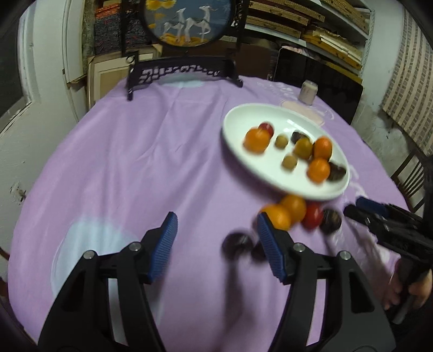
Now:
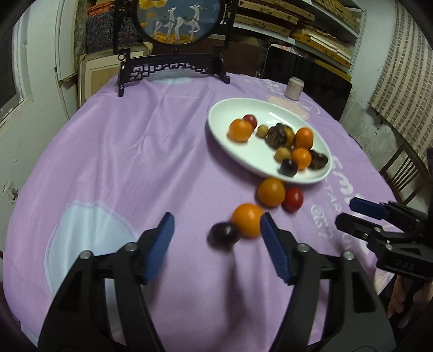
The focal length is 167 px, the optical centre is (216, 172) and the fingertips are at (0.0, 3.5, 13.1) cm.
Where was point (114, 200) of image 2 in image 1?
[123, 217]
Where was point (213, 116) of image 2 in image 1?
[227, 123]
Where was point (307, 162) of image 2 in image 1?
[326, 174]
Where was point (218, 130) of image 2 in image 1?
[234, 140]
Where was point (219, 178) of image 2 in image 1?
[235, 195]
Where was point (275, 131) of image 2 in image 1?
[292, 140]
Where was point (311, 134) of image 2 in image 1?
[329, 145]
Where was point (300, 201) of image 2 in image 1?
[320, 217]
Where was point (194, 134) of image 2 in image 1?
[208, 145]
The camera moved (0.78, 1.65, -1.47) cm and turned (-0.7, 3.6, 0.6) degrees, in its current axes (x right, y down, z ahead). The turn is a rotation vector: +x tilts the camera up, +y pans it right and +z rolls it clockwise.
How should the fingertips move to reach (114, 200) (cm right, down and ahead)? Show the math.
Same point in image 1: (123, 217)
Lens distortion: too large to triangulate
Depth by eye ~ 17.2 cm
Right of the camera ~ -12.4 cm
Down from the camera ~ 3.4 cm
Offset = (right, down, depth) - fingertips = (-12.4, 3.4, 17.2) - (0.0, 3.5, 13.1) = (-12.4, -0.1, 4.1) cm
Would closing now pinch that exact spot? no
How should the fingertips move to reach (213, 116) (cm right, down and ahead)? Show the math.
Same point in image 1: (227, 123)
Lens distortion: small
Without the rotation = (227, 123) rotated by (0.7, -3.6, -0.6) degrees = (216, 121)
Shift in y = 121 - 116 = 5 px, too small to triangulate
Depth by eye ~ 28.9 cm
Right of the camera ~ -0.6 cm
Down from the camera ~ -10.1 cm
Offset = (right, down, depth) - fingertips = (-0.6, -10.1, 28.9) - (0.0, 3.5, 13.1) = (-0.6, -13.6, 15.8) cm
Would closing now pinch that exact spot? no
